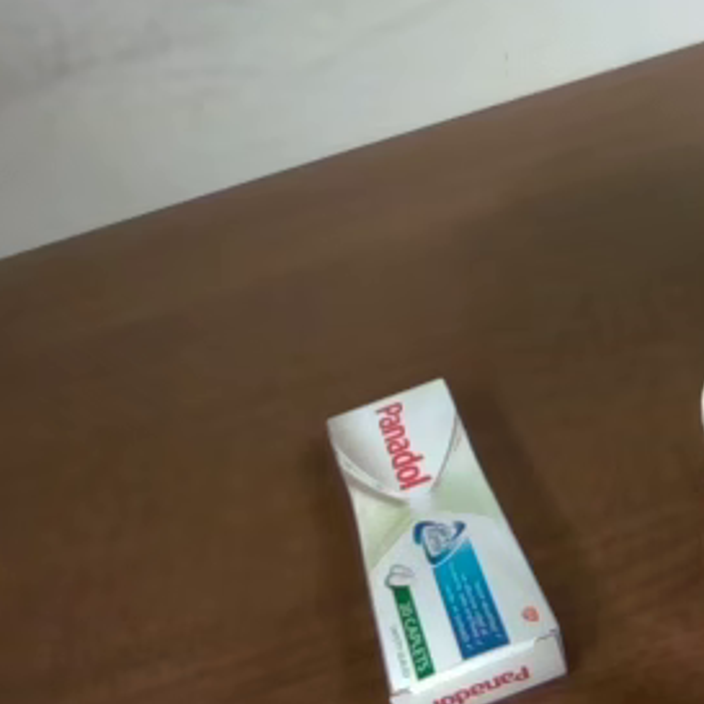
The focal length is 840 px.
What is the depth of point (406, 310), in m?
0.44
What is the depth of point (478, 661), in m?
0.24
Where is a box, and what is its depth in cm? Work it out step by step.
Position in the image: (462, 615)
Endpoints: (366, 577), (507, 526)
Apparent size = sqrt((507 - 366)^2 + (577 - 526)^2) = 150 px
Physical size: about 4.8 cm
Distance = focal length * physical size / apparent size = 840 * 4.8 / 150 = 26.9 cm
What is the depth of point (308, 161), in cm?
63.1
